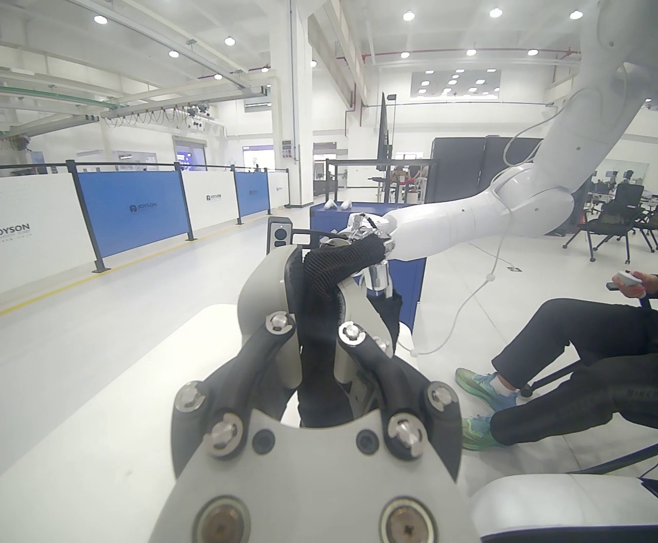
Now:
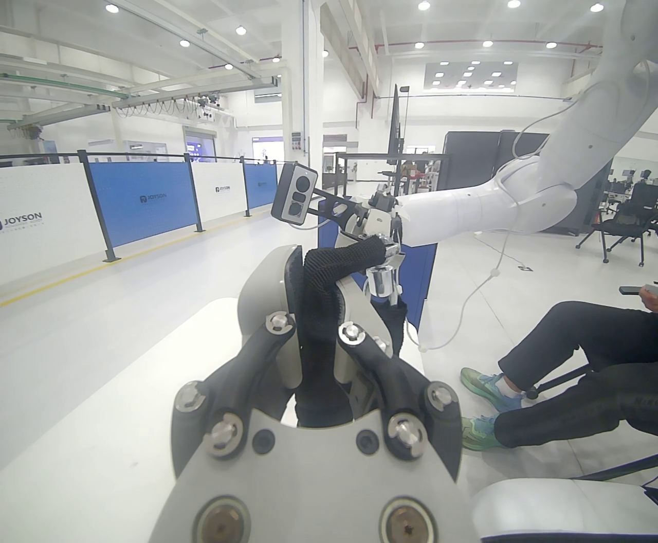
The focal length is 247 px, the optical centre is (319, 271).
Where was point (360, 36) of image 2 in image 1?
[347, 47]
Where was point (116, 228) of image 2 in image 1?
[105, 238]
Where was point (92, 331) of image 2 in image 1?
[81, 344]
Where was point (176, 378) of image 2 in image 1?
[170, 386]
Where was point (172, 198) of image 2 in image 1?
[162, 207]
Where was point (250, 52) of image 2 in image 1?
[239, 62]
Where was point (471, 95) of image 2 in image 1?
[456, 102]
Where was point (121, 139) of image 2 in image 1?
[110, 149]
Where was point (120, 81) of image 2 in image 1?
[109, 91]
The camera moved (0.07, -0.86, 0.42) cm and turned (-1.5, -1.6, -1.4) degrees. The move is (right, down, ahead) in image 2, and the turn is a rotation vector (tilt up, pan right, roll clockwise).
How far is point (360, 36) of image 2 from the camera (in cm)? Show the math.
In image 1: (347, 47)
Lens distortion: too large to triangulate
Depth ≈ 429.5 cm
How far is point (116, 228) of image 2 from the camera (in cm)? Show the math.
In image 1: (105, 238)
Lens distortion: too large to triangulate
Depth ≈ 275.7 cm
